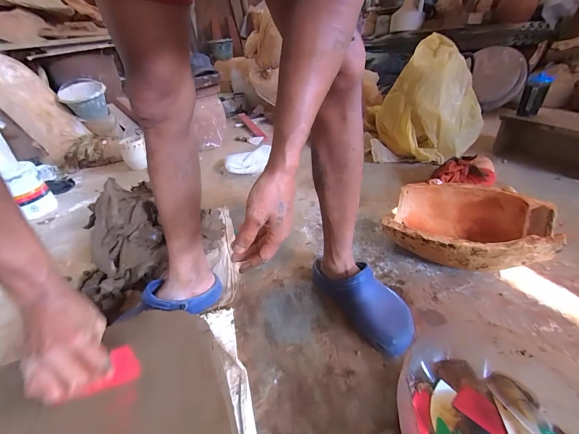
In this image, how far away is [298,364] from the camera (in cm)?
54.8

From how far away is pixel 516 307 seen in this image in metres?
0.586

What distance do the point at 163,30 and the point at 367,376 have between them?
26.92 inches

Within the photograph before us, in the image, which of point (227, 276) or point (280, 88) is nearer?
point (280, 88)

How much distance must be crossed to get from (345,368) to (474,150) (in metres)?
1.112

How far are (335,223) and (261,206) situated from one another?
261 mm

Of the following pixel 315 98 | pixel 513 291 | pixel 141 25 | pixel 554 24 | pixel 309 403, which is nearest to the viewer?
pixel 315 98

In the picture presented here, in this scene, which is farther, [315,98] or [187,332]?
[187,332]

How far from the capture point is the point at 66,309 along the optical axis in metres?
0.364

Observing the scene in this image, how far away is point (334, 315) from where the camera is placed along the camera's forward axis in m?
0.623

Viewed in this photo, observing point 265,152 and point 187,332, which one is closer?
point 187,332

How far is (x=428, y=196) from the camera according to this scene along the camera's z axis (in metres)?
0.832

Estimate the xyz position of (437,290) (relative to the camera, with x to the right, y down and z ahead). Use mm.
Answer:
(347, 171, 653)

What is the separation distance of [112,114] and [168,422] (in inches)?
84.40

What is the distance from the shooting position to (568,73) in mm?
1423

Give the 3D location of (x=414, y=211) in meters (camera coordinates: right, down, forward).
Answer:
(0.367, -0.015, 0.817)

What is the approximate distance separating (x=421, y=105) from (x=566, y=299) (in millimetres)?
750

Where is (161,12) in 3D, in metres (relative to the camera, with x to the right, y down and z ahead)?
(-0.202, -0.323, 0.439)

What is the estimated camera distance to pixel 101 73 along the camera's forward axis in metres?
2.005

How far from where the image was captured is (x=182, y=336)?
455 mm

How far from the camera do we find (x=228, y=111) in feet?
7.235

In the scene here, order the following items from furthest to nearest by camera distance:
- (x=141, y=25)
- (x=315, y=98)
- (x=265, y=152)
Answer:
1. (x=265, y=152)
2. (x=141, y=25)
3. (x=315, y=98)

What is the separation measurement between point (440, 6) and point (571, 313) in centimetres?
232.2
